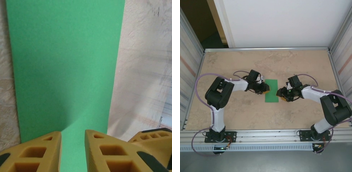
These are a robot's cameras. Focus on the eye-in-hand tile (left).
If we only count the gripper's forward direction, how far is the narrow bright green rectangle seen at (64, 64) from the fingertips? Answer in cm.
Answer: Close to 0.9 cm.
